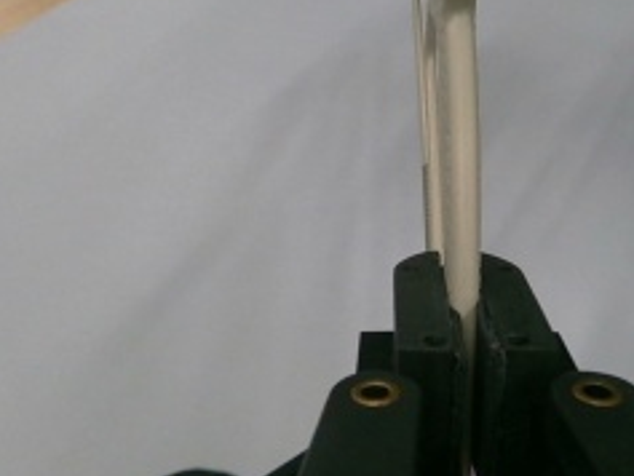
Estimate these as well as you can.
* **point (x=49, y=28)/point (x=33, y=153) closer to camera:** Point (x=33, y=153)
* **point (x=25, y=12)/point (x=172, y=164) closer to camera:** Point (x=172, y=164)
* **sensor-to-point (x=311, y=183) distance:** 316 mm
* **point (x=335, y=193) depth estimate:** 309 mm
